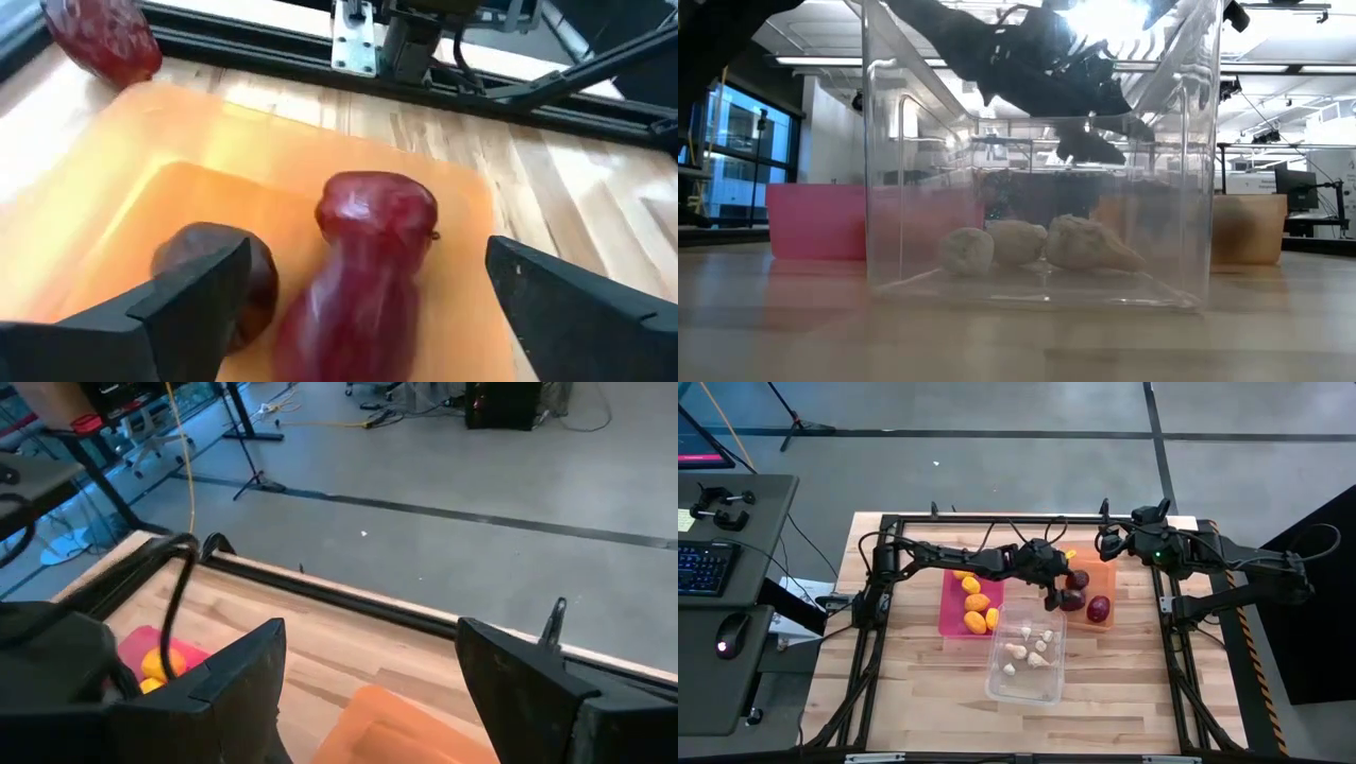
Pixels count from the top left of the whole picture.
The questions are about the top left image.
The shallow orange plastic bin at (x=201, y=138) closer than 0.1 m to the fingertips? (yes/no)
No
